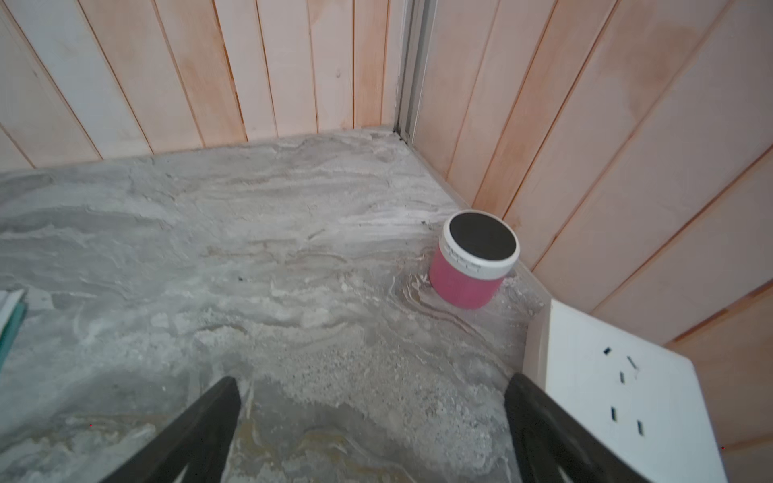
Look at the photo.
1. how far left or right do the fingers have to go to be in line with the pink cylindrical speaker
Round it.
4 in right
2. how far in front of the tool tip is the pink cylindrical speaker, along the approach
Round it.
5 in
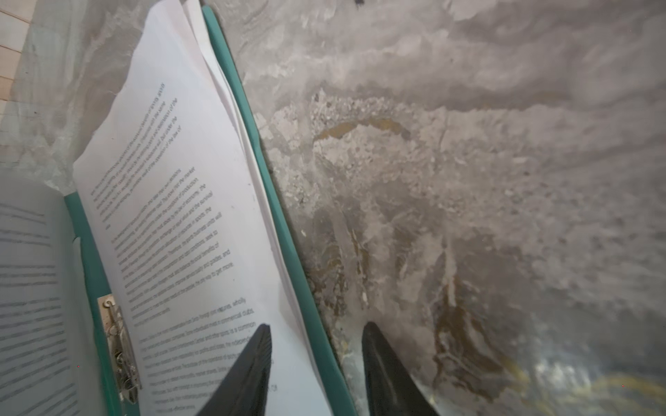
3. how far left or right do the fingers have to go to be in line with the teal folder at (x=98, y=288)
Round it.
8 in left
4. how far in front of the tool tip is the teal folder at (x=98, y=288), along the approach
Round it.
4 in
